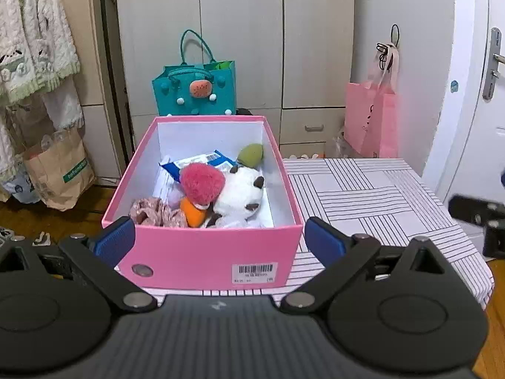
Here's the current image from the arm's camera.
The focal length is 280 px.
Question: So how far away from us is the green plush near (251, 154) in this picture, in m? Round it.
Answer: I'd estimate 0.50 metres.

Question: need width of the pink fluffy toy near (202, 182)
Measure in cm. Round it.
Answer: That'd be about 6 centimetres.

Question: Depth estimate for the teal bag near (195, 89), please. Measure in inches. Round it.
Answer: Estimated at 38 inches.

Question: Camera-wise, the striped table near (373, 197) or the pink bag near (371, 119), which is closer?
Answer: The closer one is the striped table.

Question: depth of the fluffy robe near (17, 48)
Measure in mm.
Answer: It's about 788 millimetres away.

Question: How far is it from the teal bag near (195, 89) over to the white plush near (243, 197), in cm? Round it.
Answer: approx 65 centimetres

